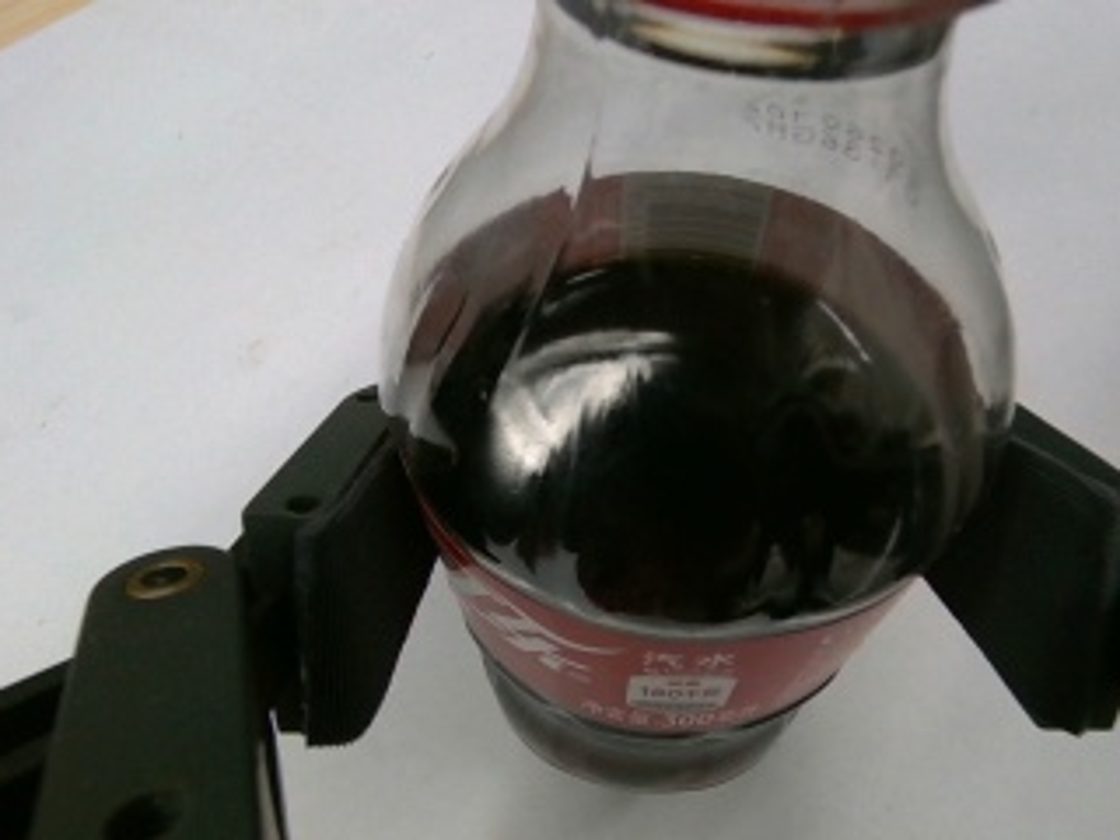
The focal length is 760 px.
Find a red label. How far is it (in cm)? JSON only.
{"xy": [638, 680], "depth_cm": 7.9}
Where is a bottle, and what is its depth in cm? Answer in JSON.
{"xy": [694, 379], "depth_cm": 6.6}
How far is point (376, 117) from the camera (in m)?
0.302
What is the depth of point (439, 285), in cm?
7.7
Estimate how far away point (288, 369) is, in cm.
23.6
